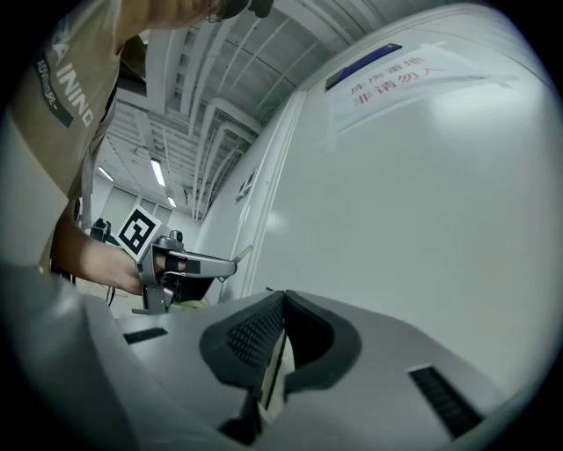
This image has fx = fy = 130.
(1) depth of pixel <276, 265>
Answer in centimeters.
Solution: 22 cm
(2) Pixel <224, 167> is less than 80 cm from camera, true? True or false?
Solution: False
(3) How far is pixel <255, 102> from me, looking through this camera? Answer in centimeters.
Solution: 102 cm
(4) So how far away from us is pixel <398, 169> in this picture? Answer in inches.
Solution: 4 in
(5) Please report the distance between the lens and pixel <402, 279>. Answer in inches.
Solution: 3 in
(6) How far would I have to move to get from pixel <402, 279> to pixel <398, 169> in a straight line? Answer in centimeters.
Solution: 11 cm
